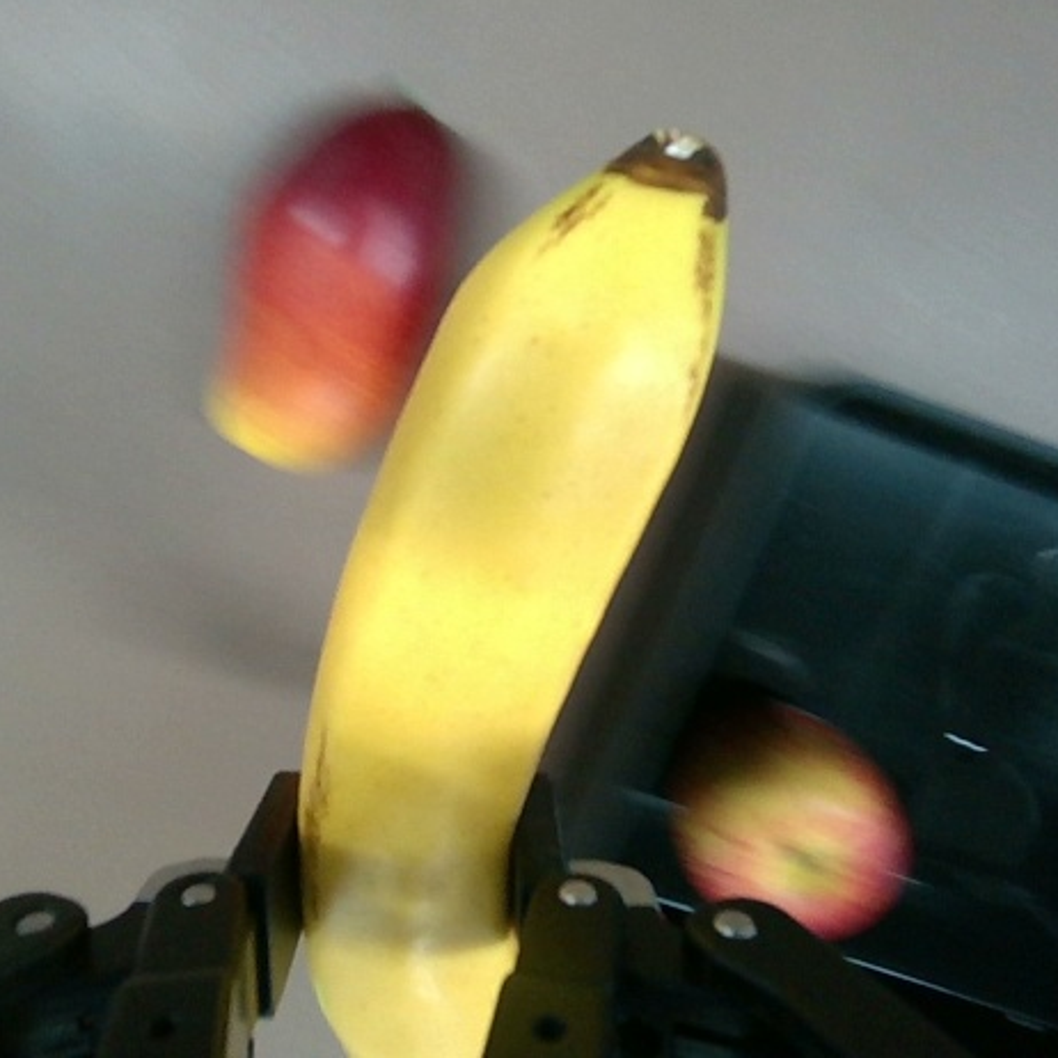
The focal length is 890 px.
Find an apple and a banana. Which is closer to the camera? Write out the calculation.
Apple: at (791, 818), depth ≈ 28.9 cm
Banana: at (504, 534), depth ≈ 12.0 cm
Comparison: 12.0 < 28.9
Closer to the camera: banana
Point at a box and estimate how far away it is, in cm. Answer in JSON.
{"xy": [1031, 534], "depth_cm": 32.7}
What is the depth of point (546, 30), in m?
0.29
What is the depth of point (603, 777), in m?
0.36
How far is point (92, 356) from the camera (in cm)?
32.6
